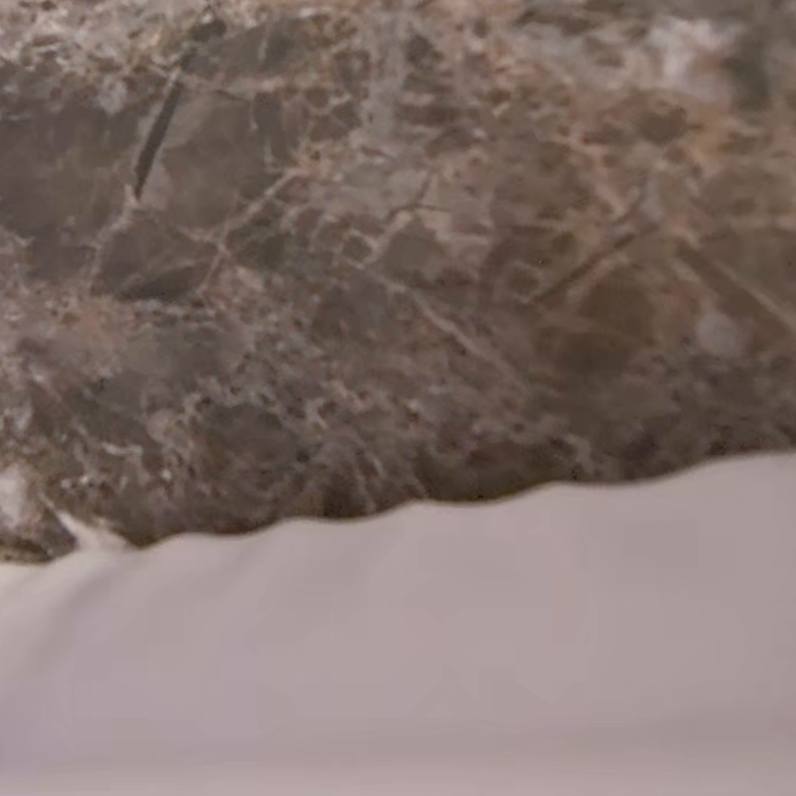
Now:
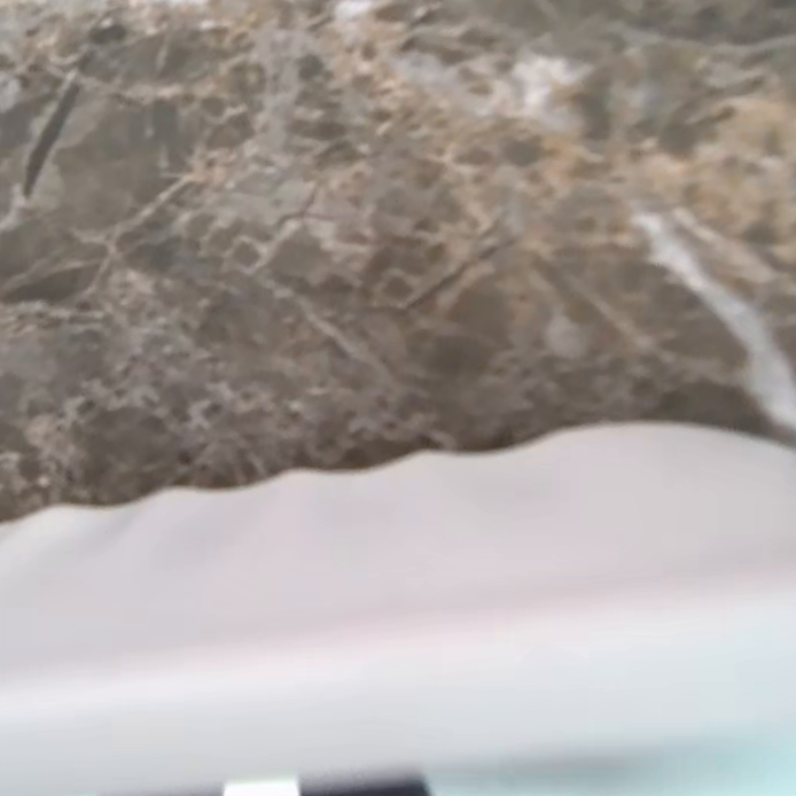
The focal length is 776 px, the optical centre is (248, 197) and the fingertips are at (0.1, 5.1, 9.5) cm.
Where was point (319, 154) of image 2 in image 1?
[430, 141]
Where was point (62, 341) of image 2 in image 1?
[177, 338]
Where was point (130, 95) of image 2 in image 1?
[232, 91]
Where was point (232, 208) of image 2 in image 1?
[340, 201]
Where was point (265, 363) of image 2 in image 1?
[381, 360]
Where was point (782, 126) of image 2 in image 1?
out of view
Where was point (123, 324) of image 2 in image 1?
[235, 321]
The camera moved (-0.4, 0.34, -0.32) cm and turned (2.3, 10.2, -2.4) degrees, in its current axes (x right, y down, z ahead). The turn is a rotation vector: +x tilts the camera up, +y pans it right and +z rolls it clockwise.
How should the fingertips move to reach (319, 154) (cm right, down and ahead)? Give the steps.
In image 1: (430, 141)
Lens distortion: small
Corrected for the turn = (430, 141) rotated by (-2.3, -10.2, 2.4) degrees = (290, 178)
Shift in x = 290 - 319 = -29 px
Pixels from centre = 290 - 248 = 42 px
Depth = (focal length · move right - pixels from centre · move ahead) / shift = (776 · (-0.4) - 42 · (-0.32)) / (-29) = (-310.4 - (-13.44)) / (-29) = -296.96 / (-29) = 10.2 cm
Right of the camera = (x - centre x) · depth / focal length = (319 - 248) · 10.2 / 776 = 0.9 cm
Down from the camera = (y - centre y) · depth / focal length = (154 - 197) · 10.2 / 776 = -0.6 cm
From the fingertips = (right, down, depth) - fingertips = (0.9, -0.6, 10.2) - (0.1, 5.1, 9.5) = (0.8, -5.7, 0.7) cm
Is that point where the fingertips would close? no
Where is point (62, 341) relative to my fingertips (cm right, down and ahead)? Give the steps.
In image 1: (177, 338)
Lens distortion: small
Corrected for the turn = (177, 338) rotated by (-2.3, -10.2, 2.4) degrees = (26, 370)
Shift in x = 26 - 62 = -36 px
Pixels from centre = 26 - 248 = -222 px
Depth = (focal length · move right - pixels from centre · move ahead) / shift = (776 · (-0.4) - (-222) · (-0.32)) / (-36) = (-310.4 - 71.04) / (-36) = -381.44 / (-36) = 10.6 cm
Right of the camera ≈ -2.5 cm
Down from the camera ≈ 1.8 cm
From the fingertips = (right, down, depth) - fingertips = (-2.5, 1.8, 10.6) - (0.1, 5.1, 9.5) = (-2.6, -3.3, 1.1) cm
Is that point where the fingertips would close? no
